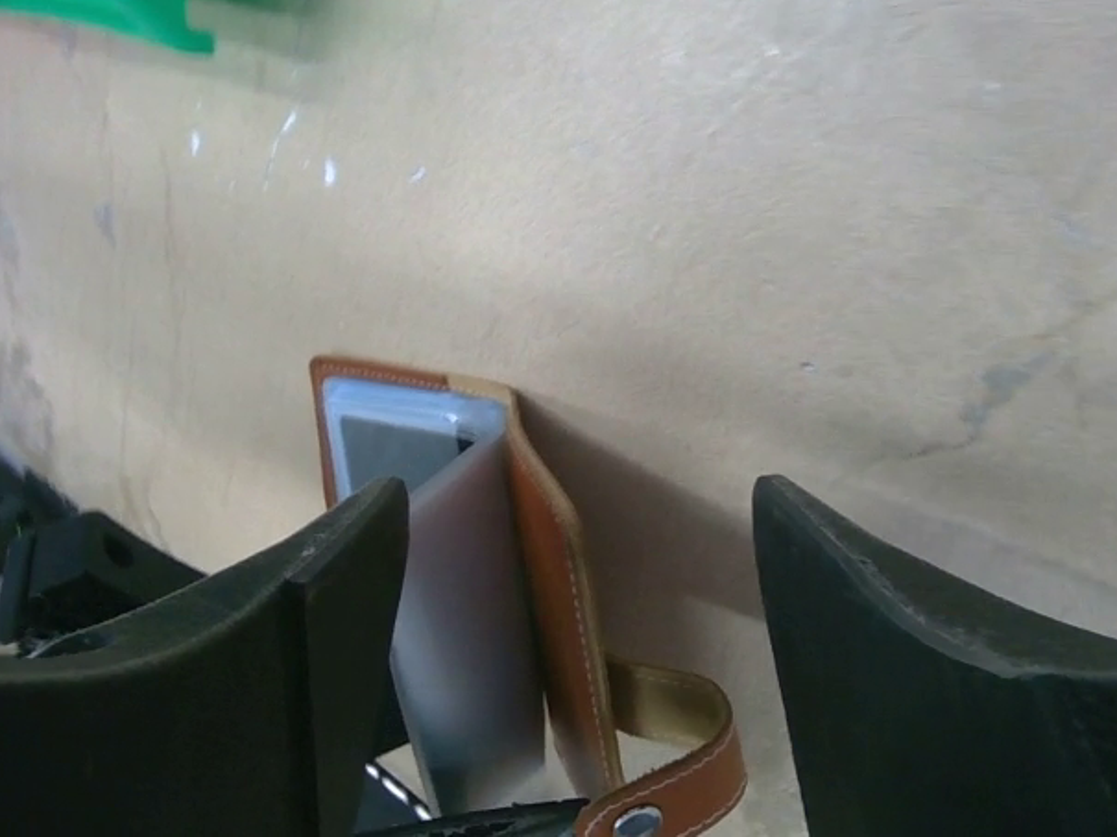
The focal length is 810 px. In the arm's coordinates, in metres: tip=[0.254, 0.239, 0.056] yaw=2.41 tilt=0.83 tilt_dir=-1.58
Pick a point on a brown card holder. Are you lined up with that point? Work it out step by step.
Brown card holder: pixel (678, 703)
Spot straight below the gripper: (701, 422)
Error right in the image: about 0.003 m
Error up in the image: about -0.069 m
Image right, in the arm's axes = (cos(yaw), sin(yaw)) = (cos(2.41), sin(2.41)) = (-0.744, 0.668)
Image up, in the arm's axes = (-sin(yaw), cos(yaw)) = (-0.668, -0.744)
Move = error right * image right + error up * image up = 0.003 * (-0.744, 0.668) + (-0.069) * (-0.668, -0.744) = (0.044, 0.053) m
Target = tip + move = (0.254, 0.239) + (0.044, 0.053) = (0.298, 0.292) m
Length of the move = sqrt(0.044^2 + 0.053^2) = 0.069 m
Lined up (within 0.02 m)? 0.069 >= 0.02, so no
